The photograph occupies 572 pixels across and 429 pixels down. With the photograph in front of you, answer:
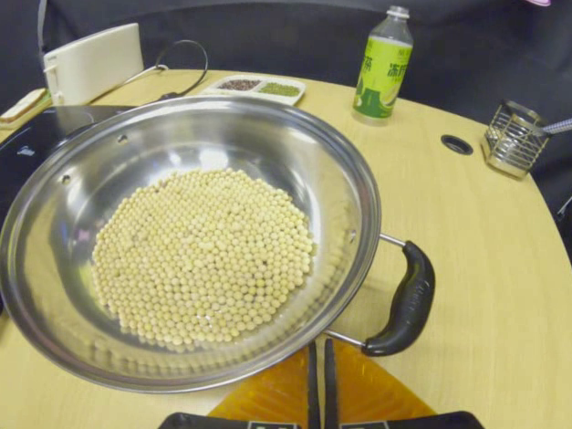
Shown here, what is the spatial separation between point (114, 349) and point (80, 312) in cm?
4.7

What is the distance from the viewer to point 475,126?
47.3cm

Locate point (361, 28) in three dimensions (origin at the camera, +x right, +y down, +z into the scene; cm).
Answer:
(15.3, -47.1, 51.3)

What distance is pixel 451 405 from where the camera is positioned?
13.4 cm

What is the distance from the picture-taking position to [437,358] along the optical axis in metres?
0.163

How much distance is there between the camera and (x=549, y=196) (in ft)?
2.025

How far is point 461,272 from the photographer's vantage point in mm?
220

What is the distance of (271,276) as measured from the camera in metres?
0.189

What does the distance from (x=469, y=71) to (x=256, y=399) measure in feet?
2.445

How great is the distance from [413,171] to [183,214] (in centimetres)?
26.5

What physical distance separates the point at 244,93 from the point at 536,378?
0.546 meters

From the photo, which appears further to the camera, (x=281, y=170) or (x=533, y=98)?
(x=533, y=98)

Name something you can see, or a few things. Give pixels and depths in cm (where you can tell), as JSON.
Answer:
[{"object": "counter", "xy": [496, 259], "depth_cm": 23.0}, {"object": "beans", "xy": [204, 254], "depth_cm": 20.1}, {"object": "handle", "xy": [402, 306]}]

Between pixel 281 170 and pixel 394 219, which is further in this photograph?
pixel 394 219

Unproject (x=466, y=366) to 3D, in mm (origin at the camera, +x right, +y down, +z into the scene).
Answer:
(128, 124, 155)

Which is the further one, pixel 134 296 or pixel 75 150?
pixel 75 150

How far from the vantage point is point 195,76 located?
1.804 feet

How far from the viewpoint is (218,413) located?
0.077m
